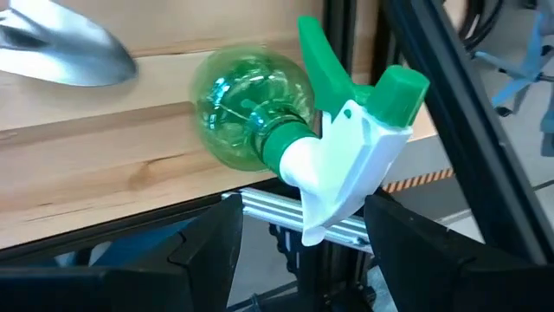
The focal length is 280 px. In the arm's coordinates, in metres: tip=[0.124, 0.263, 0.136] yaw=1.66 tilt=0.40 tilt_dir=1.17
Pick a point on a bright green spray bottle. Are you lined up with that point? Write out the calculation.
Bright green spray bottle: pixel (251, 109)
Going straight down, the gripper lands at: (245, 109)
Error right in the picture ≈ 0.004 m
Error up in the picture ≈ 0.000 m
Picture right, in the arm's axes = (cos(yaw), sin(yaw)) = (cos(1.66), sin(1.66)) = (-0.089, 0.996)
Picture up, in the arm's axes = (-sin(yaw), cos(yaw)) = (-0.996, -0.089)
Move = error right × picture right + error up × picture up = 0.004 × (-0.089, 0.996) + 0.000 × (-0.996, -0.089) = (0.000, 0.004) m
New position = tip + move = (0.124, 0.263) + (0.000, 0.004) = (0.124, 0.267) m
Length of the move = √(0.000² + 0.004²) = 0.004 m
Lined up (within 0.02 m)? 0.004 < 0.02, so yes
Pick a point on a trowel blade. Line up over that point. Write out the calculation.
Trowel blade: pixel (60, 52)
Going straight down, the gripper lands at: (245, 109)
Error right in the picture ≈ -0.108 m
Error up in the picture ≈ 0.037 m
Picture right, in the arm's axes = (cos(yaw), sin(yaw)) = (cos(1.66), sin(1.66)) = (-0.089, 0.996)
Picture up, in the arm's axes = (-sin(yaw), cos(yaw)) = (-0.996, -0.089)
Move = error right × picture right + error up × picture up = -0.108 × (-0.089, 0.996) + 0.037 × (-0.996, -0.089) = (-0.027, -0.111) m
New position = tip + move = (0.124, 0.263) + (-0.027, -0.111) = (0.097, 0.152) m
Length of the move = √((-0.027)² + (-0.111)²) = 0.114 m
Lined up to begin with (within 0.02 m)? 0.114 ≥ 0.02, so no
